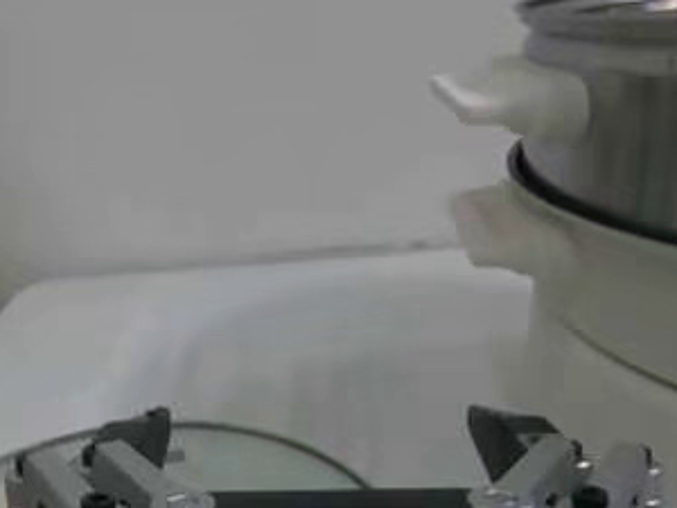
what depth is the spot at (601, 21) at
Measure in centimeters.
26.0 cm.

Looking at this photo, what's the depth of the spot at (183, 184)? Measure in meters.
0.657 m.

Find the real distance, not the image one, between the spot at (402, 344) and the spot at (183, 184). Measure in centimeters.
26.4 cm.

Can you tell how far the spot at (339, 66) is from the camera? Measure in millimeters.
623 mm.

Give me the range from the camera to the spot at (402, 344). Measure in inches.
20.1 in.

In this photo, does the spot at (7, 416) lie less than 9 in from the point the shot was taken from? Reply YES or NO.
NO.

